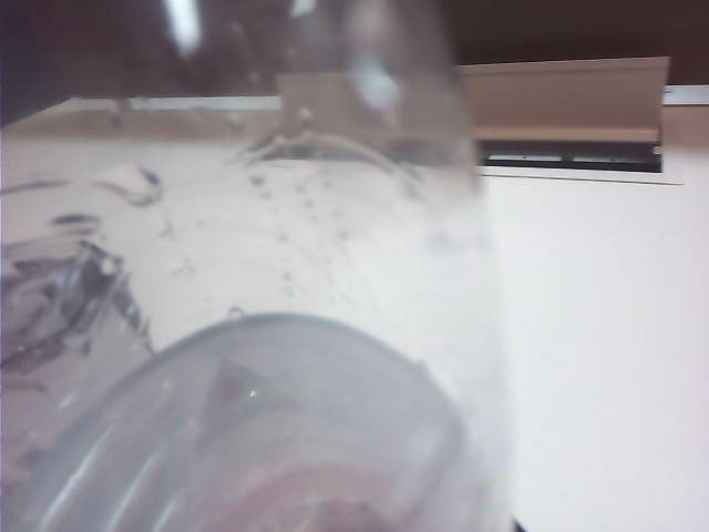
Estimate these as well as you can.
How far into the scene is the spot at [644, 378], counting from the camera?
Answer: Looks like 8.5 in.
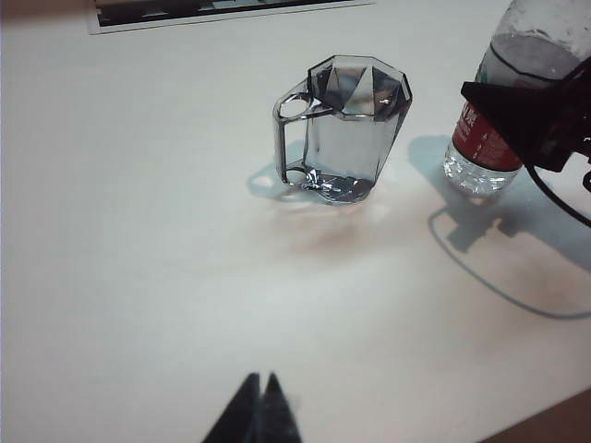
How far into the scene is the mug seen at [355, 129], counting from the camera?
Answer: Looks like 12.1 in.
